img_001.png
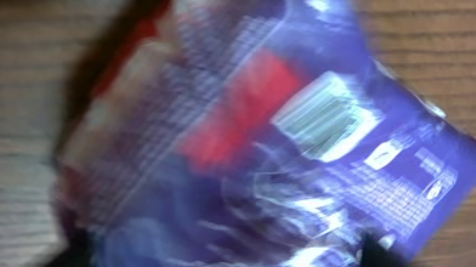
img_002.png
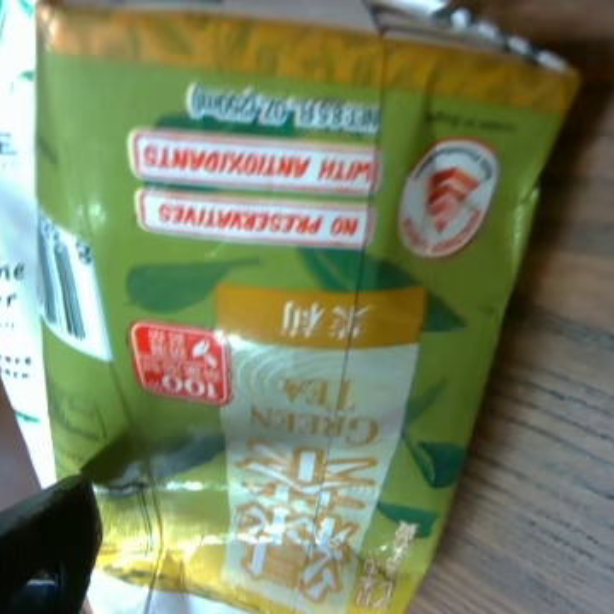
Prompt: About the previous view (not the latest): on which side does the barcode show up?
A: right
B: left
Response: A: right

